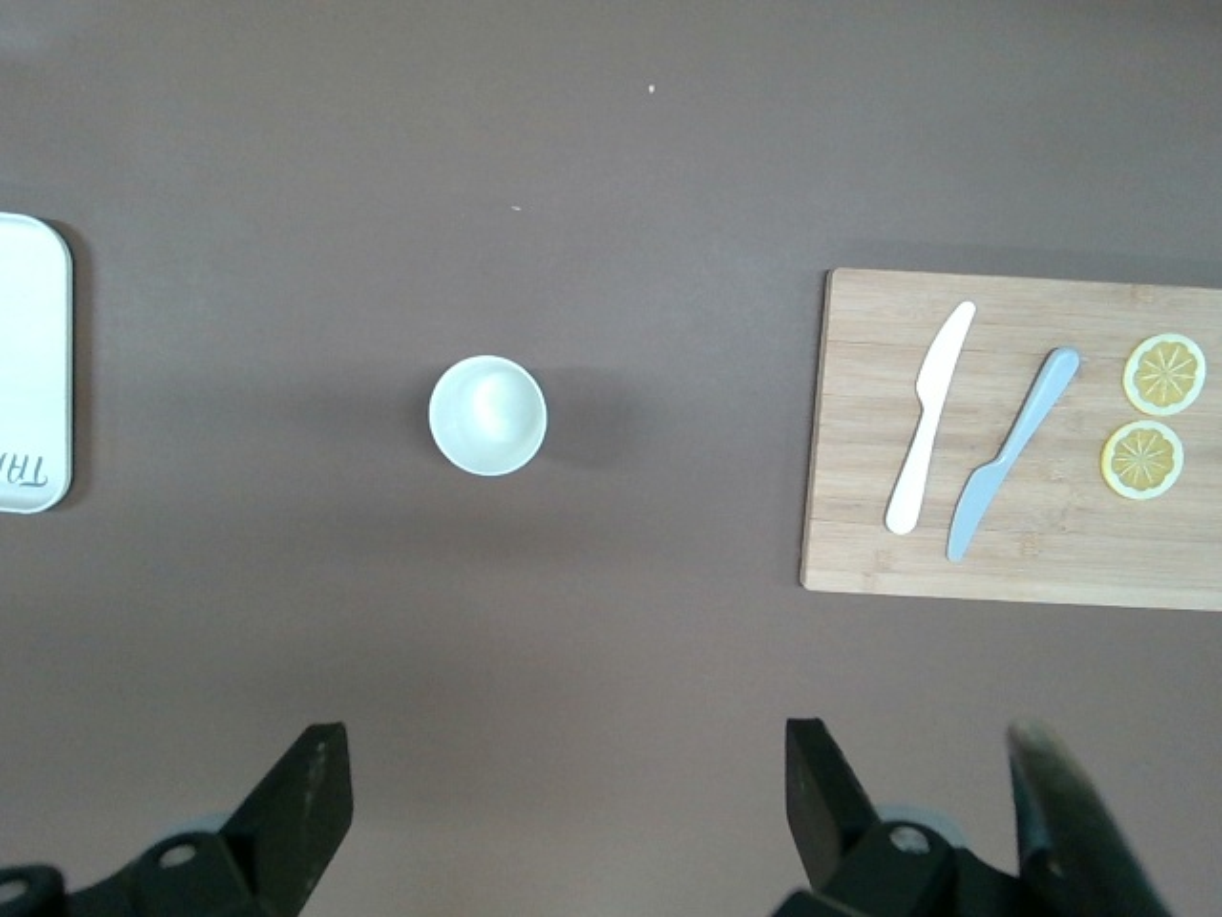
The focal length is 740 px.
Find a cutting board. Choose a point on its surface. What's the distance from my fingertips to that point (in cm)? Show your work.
Where the fingertips would meet: at (567, 730), depth: about 16.4 cm
Cutting board: at (1058, 539), depth: about 54.5 cm
Ahead = object depth - fingertip depth = 54.5 - 16.4 = 38.1 cm
Right of the fingertips: about 34.0 cm
Down from the fingertips: about -0.2 cm
Distance = sqrt(ahead^2 + right^2 + down^2) = sqrt(38.1^2 + 34.0^2 + (-0.2)^2) = 51.1 cm
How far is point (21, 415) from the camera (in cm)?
55.6
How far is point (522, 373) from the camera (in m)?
0.51
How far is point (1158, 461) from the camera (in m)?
0.54
